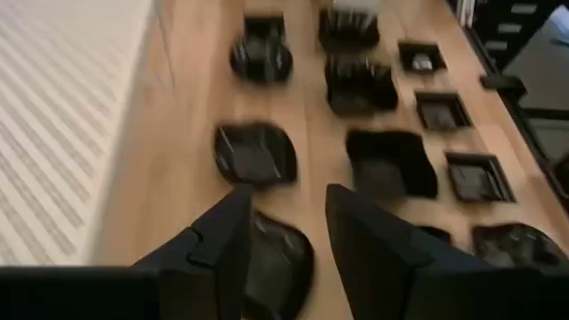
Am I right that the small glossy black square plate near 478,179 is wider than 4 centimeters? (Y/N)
Y.
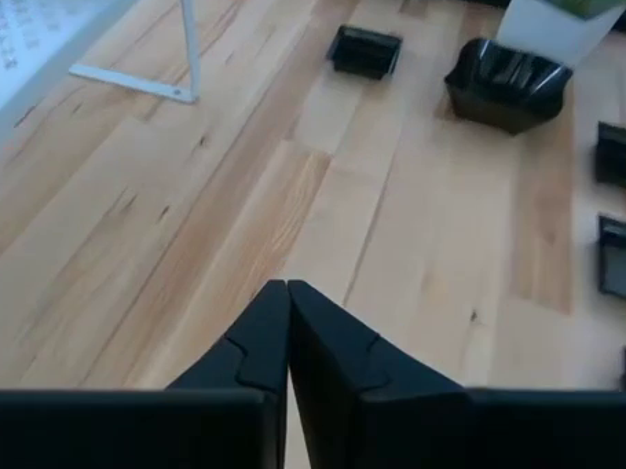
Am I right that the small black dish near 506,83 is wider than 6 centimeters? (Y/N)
Y.
